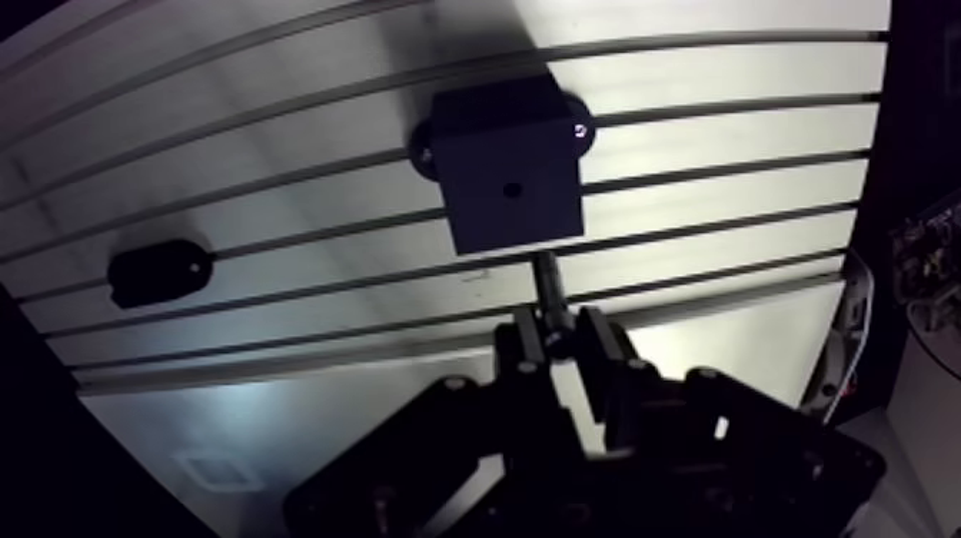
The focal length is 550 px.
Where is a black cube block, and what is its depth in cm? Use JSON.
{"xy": [508, 172], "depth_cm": 28.1}
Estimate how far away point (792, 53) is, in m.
0.30
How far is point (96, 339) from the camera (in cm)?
45.7
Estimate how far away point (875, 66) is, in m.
0.30
